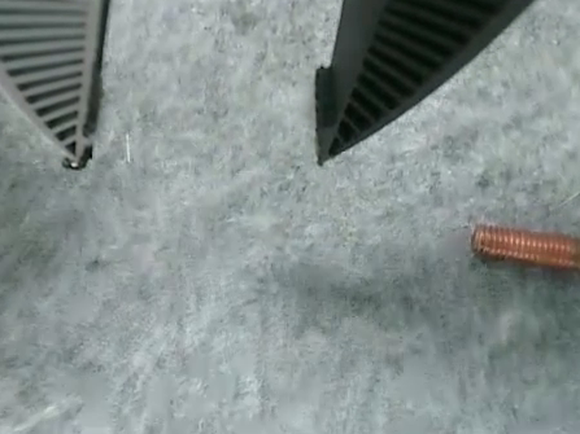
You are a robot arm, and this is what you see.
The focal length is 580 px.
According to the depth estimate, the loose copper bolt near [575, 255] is 17.0 cm from the camera.
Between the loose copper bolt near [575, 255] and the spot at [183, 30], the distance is 13.7 cm.
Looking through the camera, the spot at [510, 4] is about 8.5 cm away.
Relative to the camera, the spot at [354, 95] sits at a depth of 11.2 cm.
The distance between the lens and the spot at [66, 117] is 10.7 cm.
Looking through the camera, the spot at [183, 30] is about 19.0 cm away.
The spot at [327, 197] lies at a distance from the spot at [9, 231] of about 10.4 cm.
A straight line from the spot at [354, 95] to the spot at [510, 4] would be 3.4 cm long.
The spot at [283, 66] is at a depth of 18.6 cm.
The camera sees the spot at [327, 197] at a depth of 18.2 cm.
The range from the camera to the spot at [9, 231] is 19.0 cm.
